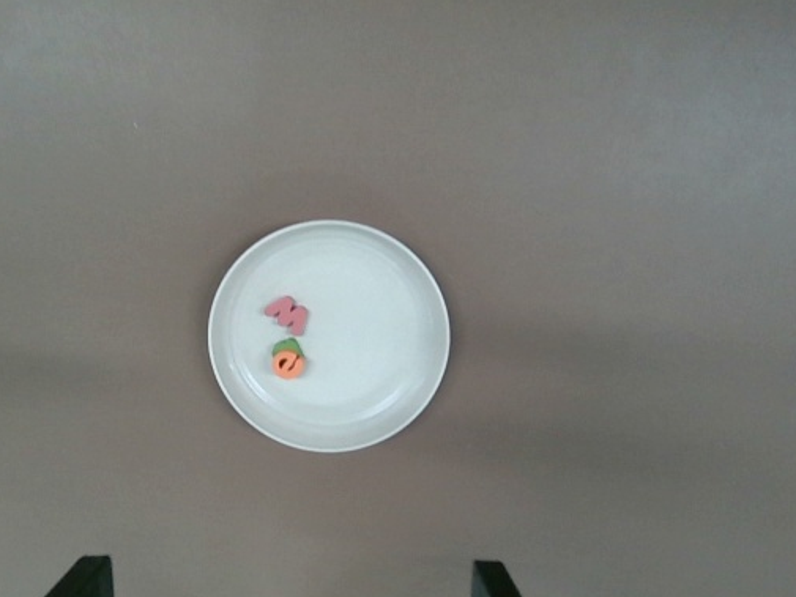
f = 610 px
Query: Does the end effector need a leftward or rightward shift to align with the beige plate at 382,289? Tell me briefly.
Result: Relative to my fingers, the beige plate at 382,289 is on my right.
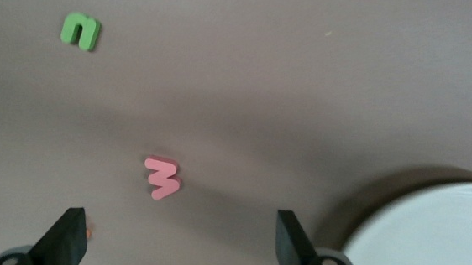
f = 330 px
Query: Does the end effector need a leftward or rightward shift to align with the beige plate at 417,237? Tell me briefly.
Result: Relative to my fingers, the beige plate at 417,237 is on my right.
